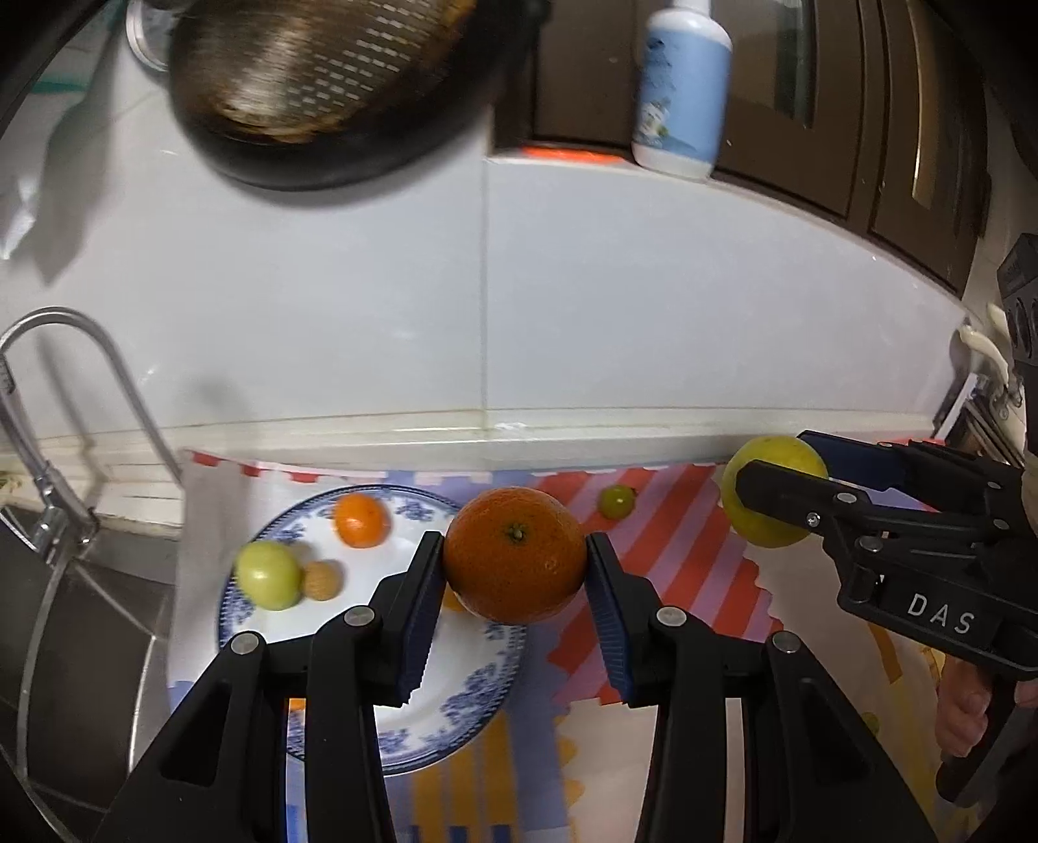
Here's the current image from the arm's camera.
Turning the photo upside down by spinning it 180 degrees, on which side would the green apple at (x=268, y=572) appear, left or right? Right.
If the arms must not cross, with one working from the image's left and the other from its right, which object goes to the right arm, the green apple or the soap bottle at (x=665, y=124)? The soap bottle.
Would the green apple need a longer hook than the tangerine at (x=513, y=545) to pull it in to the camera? Yes.
